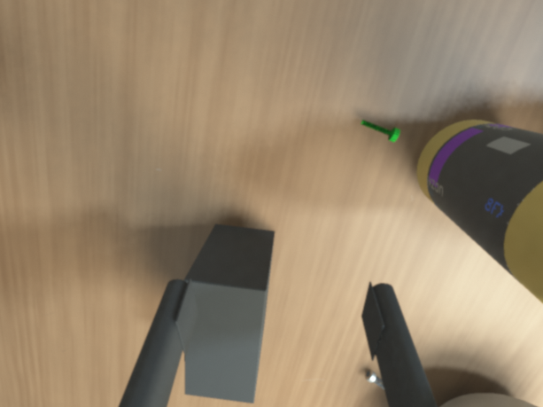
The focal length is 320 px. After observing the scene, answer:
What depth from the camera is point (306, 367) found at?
9.24 inches

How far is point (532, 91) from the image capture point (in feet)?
0.511

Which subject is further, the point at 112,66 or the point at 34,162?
the point at 34,162

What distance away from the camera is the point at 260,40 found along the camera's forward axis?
0.514 feet

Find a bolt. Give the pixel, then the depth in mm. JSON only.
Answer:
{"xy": [383, 130], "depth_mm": 164}

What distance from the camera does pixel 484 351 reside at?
217 millimetres

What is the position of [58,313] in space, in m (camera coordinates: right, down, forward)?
(-0.156, 0.080, 0.233)

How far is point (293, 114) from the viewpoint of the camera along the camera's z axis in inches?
6.64

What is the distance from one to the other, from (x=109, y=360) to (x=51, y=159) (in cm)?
15.9

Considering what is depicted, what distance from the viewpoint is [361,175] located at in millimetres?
178

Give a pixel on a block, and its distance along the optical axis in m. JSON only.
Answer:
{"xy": [228, 313], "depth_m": 0.146}

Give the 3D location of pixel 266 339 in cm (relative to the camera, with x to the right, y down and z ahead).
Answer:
(-0.4, 9.7, 22.8)

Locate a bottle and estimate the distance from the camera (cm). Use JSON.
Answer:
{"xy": [500, 197], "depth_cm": 10.4}

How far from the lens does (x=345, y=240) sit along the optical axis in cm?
19.4

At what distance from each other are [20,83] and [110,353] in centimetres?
19.4

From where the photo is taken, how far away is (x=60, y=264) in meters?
0.217

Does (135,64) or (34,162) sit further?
(34,162)

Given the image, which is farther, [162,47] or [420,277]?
[420,277]

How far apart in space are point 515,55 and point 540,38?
1.2cm

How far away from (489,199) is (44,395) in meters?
0.350
